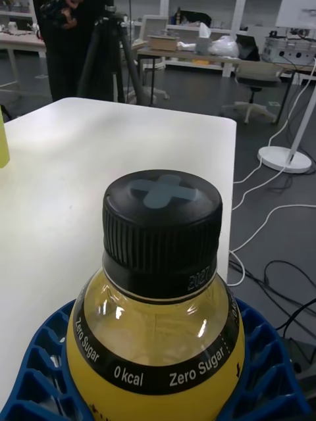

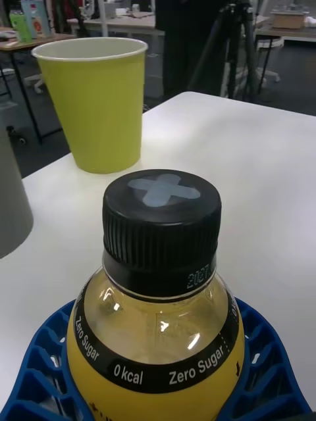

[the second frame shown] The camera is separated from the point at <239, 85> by 2.85 m.
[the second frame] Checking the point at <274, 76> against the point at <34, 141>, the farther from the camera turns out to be the point at <274, 76>.
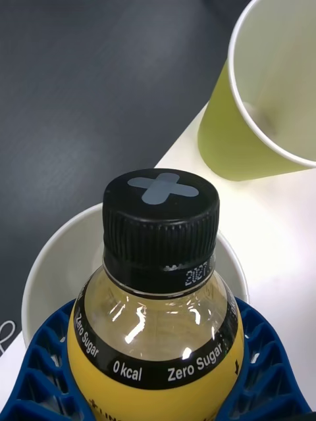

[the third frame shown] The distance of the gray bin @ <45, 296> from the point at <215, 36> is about 1.36 m.
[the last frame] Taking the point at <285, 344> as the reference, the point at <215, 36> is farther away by 0.71 m.
